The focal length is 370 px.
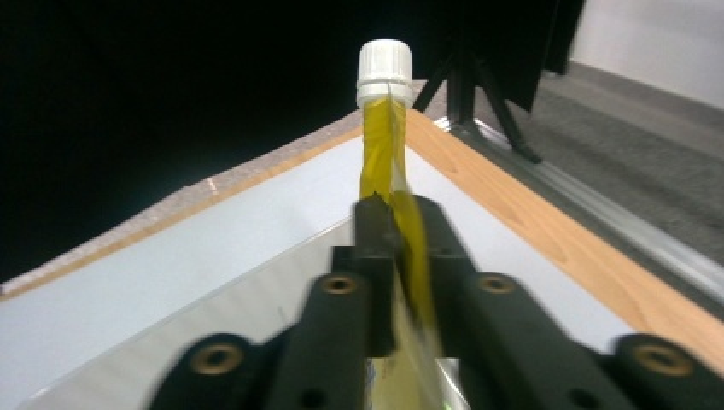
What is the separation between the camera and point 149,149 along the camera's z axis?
42.95 inches

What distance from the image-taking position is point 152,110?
1.031m

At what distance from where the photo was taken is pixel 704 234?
100.3 centimetres

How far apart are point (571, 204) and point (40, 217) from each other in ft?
5.109

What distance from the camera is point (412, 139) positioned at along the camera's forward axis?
45.2 centimetres

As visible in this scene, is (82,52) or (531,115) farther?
(531,115)

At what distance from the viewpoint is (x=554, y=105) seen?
1.500m

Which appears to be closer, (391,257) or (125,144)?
(391,257)

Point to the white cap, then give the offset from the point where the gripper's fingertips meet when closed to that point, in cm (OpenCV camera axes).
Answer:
(385, 72), offset (-0.1, -4.9, 0.7)

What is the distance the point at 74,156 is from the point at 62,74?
220 mm

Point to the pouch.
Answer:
(388,183)

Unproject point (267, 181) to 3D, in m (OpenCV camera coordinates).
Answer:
(-0.107, -0.026, 0.422)

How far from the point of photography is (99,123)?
0.983 meters

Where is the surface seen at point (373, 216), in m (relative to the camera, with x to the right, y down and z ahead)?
(0.003, 0.003, 0.098)

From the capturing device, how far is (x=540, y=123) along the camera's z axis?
1437mm

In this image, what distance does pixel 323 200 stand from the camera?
385 millimetres

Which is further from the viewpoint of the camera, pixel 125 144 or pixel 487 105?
pixel 487 105

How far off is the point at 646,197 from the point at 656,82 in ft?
1.715

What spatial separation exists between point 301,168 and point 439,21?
1.171m
